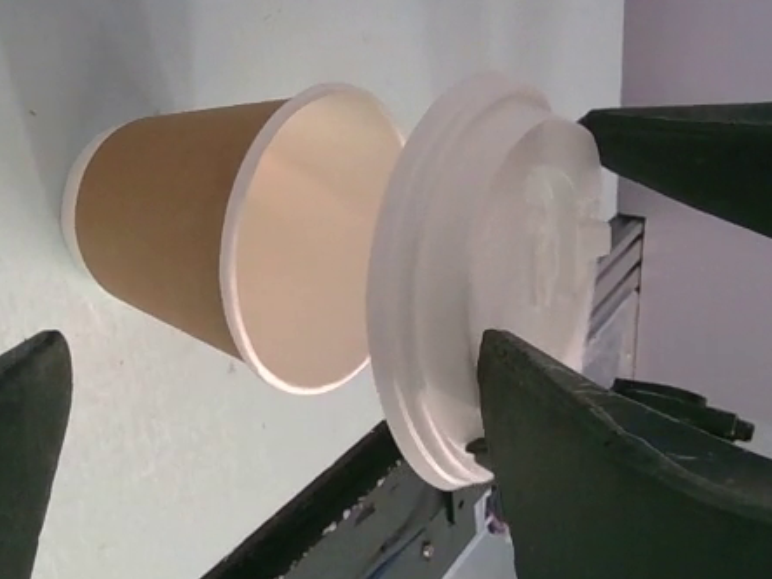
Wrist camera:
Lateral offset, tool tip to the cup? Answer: 0.5 inches left
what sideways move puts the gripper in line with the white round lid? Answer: 1.8 inches right
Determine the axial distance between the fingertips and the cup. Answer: approximately 2.0 inches
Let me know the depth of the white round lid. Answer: approximately 6.0 inches
